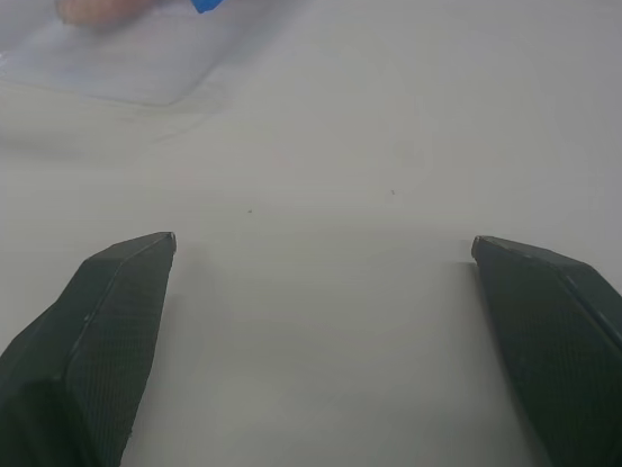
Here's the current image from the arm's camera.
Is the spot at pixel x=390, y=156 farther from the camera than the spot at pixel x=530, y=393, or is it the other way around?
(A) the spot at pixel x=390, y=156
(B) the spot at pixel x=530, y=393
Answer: (A) the spot at pixel x=390, y=156
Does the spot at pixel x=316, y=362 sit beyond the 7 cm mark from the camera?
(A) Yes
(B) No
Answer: (A) Yes
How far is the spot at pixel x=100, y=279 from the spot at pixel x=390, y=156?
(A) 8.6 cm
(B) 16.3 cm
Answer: (A) 8.6 cm
